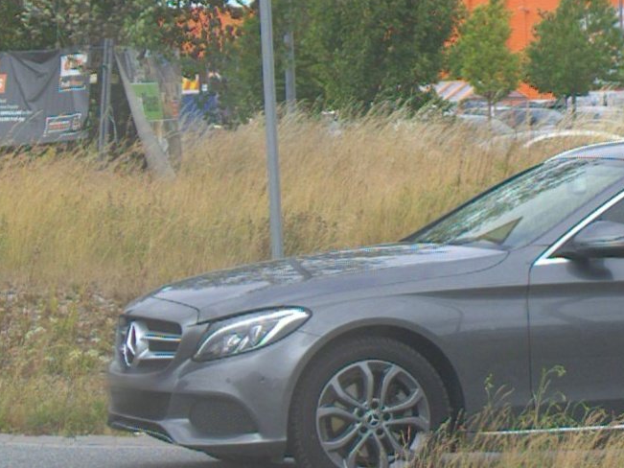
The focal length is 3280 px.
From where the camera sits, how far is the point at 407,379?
13.2m

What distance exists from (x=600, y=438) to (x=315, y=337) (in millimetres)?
2053

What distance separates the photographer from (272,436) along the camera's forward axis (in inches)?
518

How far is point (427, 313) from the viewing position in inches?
523

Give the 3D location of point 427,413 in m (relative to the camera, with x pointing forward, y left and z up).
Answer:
(13.25, -0.46, -0.71)

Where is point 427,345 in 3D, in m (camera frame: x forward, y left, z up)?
(13.39, -0.46, -0.45)

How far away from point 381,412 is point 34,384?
6.75 m

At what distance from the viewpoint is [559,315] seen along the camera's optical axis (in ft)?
44.0

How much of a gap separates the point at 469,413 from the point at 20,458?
264 cm

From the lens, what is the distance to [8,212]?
877 inches

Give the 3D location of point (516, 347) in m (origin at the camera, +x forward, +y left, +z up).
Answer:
(13.31, -0.82, -0.45)

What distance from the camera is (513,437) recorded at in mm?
10971

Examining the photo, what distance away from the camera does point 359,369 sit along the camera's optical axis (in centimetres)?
1310

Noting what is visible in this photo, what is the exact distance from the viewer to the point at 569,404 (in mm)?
11303

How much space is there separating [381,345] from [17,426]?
12.9 feet

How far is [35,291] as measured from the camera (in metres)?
21.0
